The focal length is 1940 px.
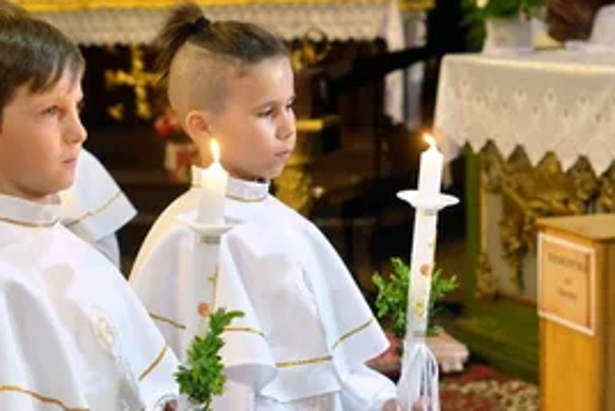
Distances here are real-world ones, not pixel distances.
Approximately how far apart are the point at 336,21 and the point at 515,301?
2962 mm

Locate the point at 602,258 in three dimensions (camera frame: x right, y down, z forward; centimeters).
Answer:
(78, 14, 517)

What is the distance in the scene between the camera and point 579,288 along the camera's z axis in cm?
526

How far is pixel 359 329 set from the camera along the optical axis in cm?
320

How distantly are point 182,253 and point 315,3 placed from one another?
6955 mm

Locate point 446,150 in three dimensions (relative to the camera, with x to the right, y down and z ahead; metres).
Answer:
(0.51, -0.20, 7.21)

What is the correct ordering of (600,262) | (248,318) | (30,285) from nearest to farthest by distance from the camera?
1. (30,285)
2. (248,318)
3. (600,262)

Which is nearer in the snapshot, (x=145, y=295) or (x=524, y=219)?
(x=145, y=295)

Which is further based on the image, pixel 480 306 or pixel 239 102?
pixel 480 306

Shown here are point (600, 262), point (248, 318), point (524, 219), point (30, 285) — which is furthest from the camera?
point (524, 219)

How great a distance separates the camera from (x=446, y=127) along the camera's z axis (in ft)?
23.5

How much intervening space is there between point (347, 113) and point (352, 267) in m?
1.85

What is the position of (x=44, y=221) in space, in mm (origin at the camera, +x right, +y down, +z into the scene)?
(-357, 21, 2617)

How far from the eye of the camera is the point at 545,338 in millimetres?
5469

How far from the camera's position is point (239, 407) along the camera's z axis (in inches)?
118

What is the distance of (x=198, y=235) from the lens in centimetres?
258

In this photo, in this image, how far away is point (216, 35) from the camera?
3.13 meters

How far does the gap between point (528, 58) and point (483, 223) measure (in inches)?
29.7

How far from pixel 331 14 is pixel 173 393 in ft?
24.0

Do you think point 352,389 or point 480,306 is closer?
point 352,389

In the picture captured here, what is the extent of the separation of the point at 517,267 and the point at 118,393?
472cm

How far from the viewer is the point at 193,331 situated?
299 centimetres

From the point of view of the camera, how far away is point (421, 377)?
9.85 ft
